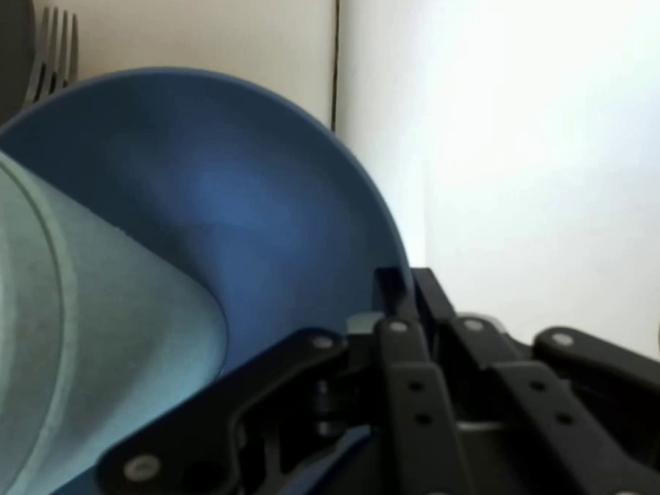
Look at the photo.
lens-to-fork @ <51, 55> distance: 27.5 centimeters
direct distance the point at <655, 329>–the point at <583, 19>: 25.8 centimeters
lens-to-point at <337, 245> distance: 20.3 centimeters
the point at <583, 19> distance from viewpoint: 44.3 centimeters
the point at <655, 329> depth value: 44.9 centimeters
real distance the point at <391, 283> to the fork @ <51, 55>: 22.9 centimeters
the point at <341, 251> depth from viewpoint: 20.2 centimeters
